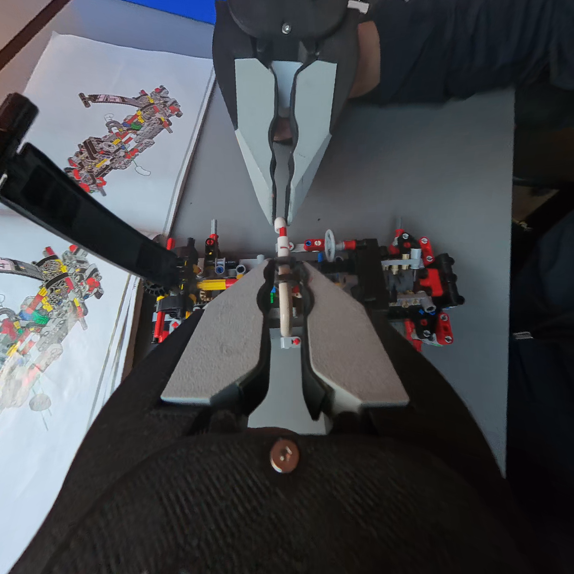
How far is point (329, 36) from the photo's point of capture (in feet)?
0.491

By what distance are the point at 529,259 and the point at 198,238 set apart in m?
0.377

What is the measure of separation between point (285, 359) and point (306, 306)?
0.349 ft

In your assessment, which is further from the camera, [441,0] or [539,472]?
[539,472]

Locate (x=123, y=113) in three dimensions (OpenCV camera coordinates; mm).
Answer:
(-176, -186, 260)

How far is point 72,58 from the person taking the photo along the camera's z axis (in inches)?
11.00

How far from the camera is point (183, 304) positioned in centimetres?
15.9

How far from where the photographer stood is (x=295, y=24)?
145mm

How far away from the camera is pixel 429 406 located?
0.063 m

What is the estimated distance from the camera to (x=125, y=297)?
0.180m

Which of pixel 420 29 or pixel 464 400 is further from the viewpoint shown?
pixel 420 29

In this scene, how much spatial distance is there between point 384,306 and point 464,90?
29.7cm

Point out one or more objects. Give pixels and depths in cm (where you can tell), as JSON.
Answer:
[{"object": "dark ring", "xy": [284, 262]}, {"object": "building-brick vehicle chassis", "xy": [405, 278], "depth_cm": 18.9}, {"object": "open instruction booklet", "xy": [100, 73], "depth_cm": 27.6}, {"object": "grey table", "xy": [405, 168], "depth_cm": 26.0}, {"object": "dark sleeve", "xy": [452, 48], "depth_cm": 23.9}]

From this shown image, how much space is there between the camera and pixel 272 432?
0.595 feet

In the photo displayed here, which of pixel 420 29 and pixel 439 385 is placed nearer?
pixel 439 385

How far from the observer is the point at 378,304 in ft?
0.529

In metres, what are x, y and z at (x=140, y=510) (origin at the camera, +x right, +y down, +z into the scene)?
(-0.026, 0.039, 0.043)

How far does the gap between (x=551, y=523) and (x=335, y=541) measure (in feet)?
1.417
